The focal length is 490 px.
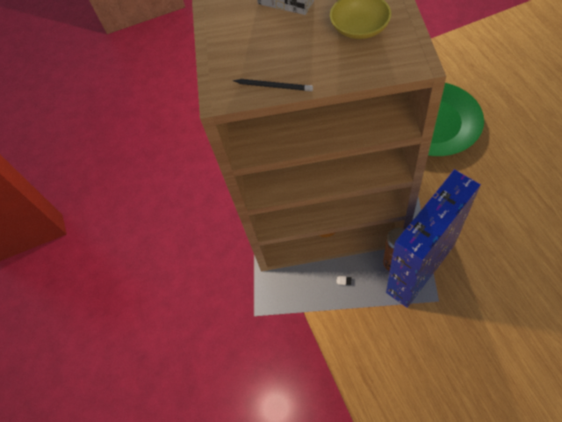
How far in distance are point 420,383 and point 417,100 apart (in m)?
0.585

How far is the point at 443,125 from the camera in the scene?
4.348ft

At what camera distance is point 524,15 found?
1502mm

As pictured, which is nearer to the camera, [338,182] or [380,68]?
[380,68]

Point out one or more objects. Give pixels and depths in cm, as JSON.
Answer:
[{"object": "bowl", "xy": [360, 18], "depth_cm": 76.2}, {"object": "pen", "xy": [274, 84], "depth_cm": 70.9}, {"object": "box", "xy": [430, 237], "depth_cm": 88.3}]

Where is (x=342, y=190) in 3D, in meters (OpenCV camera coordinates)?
(0.116, -0.039, 0.931)

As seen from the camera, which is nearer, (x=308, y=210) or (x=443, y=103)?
(x=308, y=210)

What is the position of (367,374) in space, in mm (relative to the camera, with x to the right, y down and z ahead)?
(183, 346, 1035)

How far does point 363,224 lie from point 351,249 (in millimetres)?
131

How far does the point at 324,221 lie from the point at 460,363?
414mm

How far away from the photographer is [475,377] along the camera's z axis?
100.5 cm

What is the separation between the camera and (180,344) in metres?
2.087

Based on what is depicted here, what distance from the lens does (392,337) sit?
1.067m

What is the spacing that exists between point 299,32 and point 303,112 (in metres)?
0.141

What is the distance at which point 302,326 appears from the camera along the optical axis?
2.059 meters

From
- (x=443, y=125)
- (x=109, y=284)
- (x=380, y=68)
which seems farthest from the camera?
(x=109, y=284)

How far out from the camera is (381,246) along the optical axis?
1156 millimetres

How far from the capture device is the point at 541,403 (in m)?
0.965
